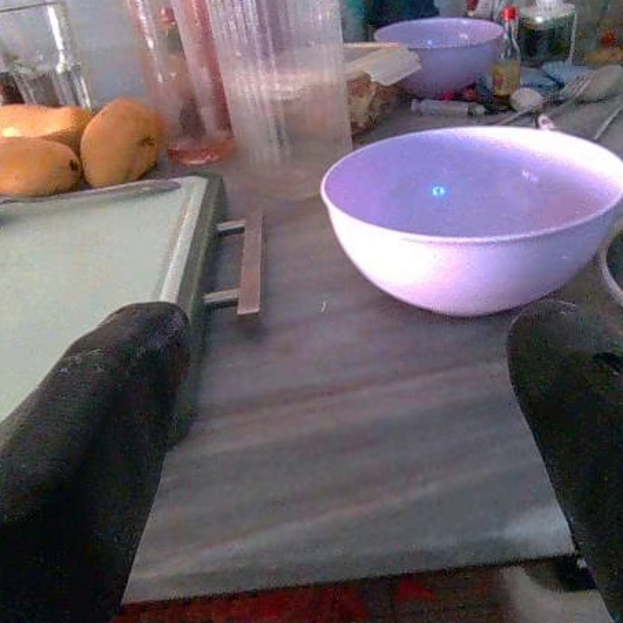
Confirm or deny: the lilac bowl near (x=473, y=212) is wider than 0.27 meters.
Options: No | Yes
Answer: No
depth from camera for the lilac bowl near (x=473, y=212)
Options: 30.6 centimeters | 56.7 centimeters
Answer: 30.6 centimeters
